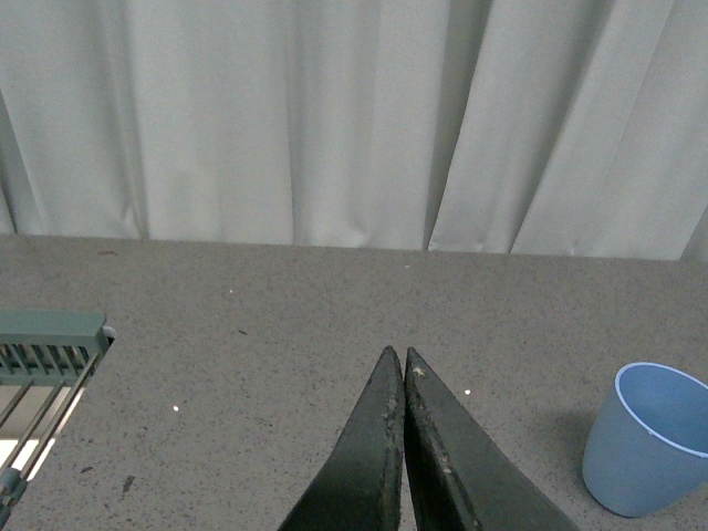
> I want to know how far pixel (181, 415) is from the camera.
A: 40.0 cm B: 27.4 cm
A
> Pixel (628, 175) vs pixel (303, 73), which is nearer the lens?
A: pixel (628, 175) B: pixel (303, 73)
B
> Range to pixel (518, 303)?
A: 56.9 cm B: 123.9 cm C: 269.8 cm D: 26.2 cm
A
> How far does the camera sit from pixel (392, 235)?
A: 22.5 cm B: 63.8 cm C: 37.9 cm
B
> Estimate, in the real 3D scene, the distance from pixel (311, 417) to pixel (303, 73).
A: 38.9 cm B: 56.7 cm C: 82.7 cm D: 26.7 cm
A
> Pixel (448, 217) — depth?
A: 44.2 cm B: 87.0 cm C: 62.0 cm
C
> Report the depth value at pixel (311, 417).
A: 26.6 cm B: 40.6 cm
B
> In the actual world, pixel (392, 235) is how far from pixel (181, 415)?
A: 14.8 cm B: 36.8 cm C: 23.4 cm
B
